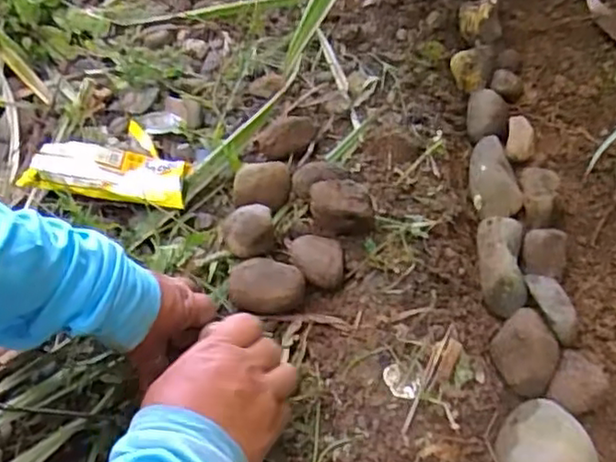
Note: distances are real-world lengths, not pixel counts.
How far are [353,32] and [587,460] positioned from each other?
1.703ft

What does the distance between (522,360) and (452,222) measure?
141mm

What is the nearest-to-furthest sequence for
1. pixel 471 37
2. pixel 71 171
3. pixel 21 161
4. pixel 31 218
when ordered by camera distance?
pixel 31 218 → pixel 71 171 → pixel 21 161 → pixel 471 37

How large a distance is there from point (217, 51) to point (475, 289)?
40.3 centimetres

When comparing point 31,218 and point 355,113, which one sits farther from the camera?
point 355,113

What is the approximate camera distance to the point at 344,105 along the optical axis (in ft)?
2.26

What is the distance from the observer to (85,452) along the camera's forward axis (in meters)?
0.48

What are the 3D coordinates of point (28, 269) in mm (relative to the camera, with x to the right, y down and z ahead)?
(-169, 23, 394)

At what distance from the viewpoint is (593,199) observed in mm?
607

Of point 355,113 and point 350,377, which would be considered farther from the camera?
point 355,113

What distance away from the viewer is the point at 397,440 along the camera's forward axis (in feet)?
1.58

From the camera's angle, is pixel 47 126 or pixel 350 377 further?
pixel 47 126

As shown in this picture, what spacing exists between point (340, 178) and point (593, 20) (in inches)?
13.45

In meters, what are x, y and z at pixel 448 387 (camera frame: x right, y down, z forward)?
(0.107, 0.120, 0.497)

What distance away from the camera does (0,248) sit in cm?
38.2

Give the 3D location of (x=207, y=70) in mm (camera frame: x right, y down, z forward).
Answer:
(-113, -182, 737)

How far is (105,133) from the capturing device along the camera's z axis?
67.7 cm

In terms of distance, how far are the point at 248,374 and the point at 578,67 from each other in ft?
1.62

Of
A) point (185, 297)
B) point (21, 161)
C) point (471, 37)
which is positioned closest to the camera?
point (185, 297)

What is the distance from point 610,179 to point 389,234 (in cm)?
22.0

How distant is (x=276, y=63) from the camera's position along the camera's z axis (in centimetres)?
74.6

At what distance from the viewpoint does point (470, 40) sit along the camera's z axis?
745 millimetres

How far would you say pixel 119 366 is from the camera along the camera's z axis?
510mm
